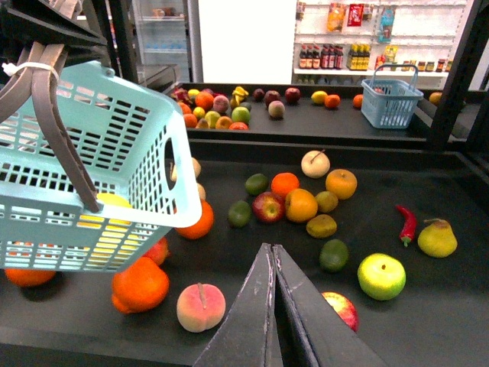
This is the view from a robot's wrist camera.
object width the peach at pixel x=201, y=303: 0.084 m.
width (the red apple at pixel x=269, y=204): 0.086 m.
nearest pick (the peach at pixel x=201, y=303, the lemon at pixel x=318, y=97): The peach.
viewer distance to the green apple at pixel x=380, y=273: 0.578 m.
